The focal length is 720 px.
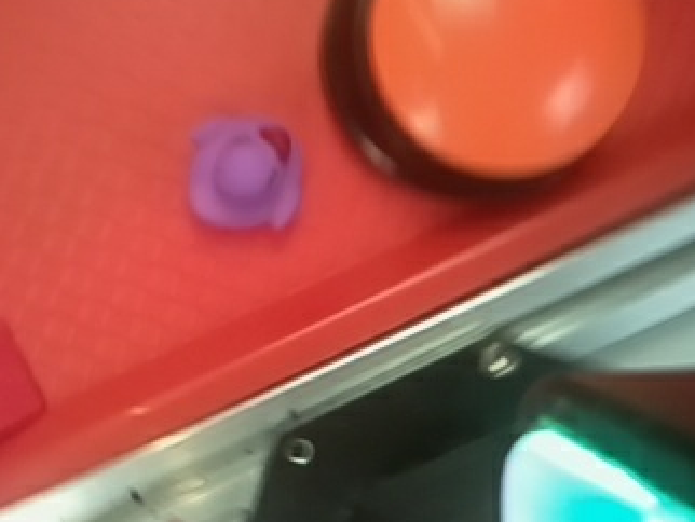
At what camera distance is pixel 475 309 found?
0.683 ft

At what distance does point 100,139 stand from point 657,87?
17.0 centimetres

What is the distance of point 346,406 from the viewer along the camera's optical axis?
0.669 feet

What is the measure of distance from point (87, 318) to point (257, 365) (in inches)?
2.15

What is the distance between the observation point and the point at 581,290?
21.5cm

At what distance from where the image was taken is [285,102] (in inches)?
8.27

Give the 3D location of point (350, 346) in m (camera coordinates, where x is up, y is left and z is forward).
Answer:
(-0.024, -0.001, 0.202)

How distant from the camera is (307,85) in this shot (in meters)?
0.210

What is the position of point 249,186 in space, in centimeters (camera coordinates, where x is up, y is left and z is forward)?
(2.1, 2.7, 19.9)

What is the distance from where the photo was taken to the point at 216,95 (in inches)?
8.14

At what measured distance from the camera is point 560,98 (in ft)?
0.611

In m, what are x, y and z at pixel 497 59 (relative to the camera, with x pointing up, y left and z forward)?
(0.050, -0.038, 0.182)

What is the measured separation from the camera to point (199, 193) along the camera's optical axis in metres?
0.199

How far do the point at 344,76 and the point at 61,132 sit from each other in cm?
8.5

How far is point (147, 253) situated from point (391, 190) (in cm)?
7.5

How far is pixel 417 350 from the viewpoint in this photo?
0.208 metres

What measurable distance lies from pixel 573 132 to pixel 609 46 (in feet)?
0.079

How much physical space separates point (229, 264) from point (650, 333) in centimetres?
13.0
